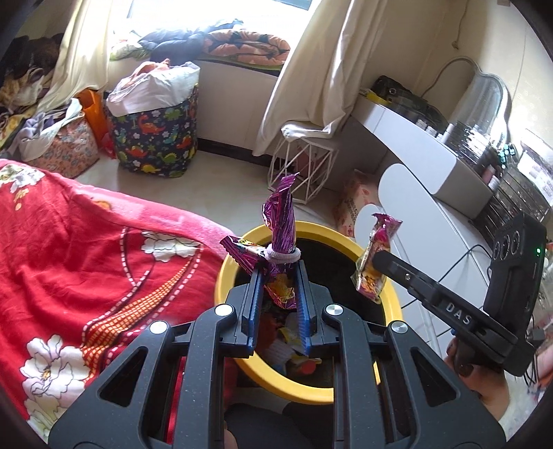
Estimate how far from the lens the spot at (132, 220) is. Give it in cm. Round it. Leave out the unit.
24
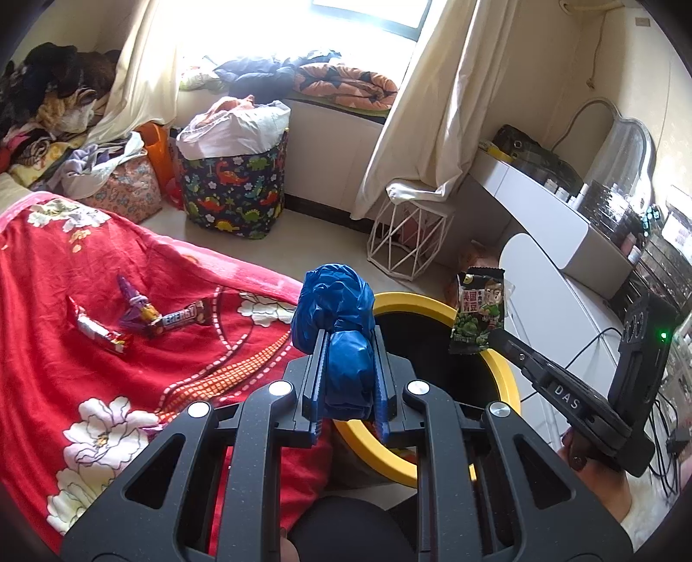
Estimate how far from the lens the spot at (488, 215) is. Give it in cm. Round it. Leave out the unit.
132
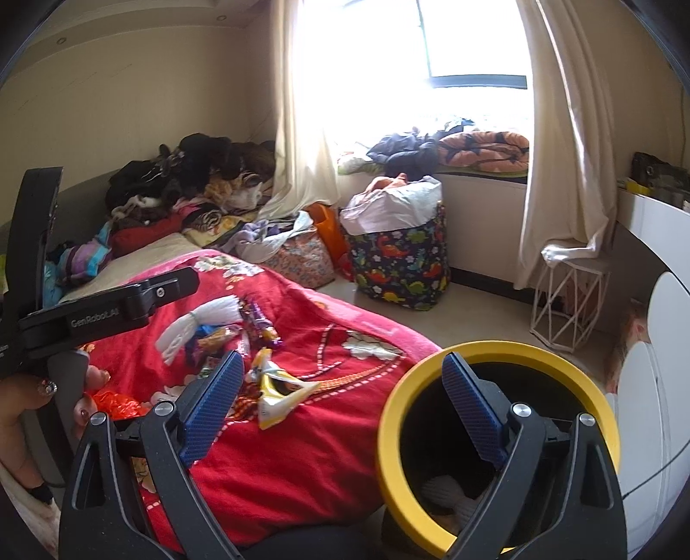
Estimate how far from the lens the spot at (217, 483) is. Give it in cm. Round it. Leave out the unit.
17
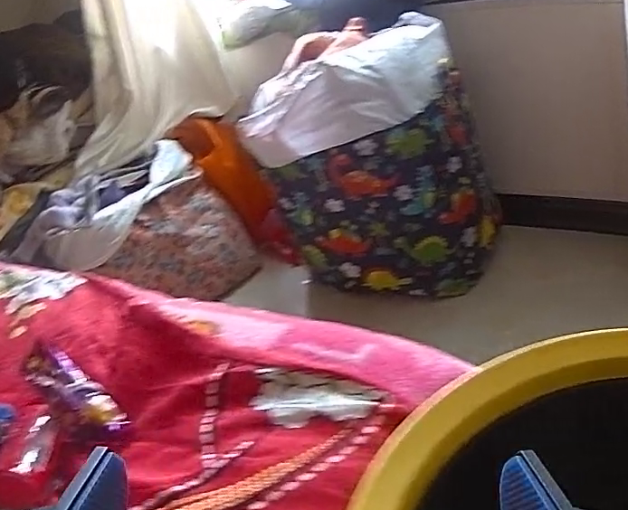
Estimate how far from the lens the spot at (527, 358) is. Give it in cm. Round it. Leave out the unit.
28
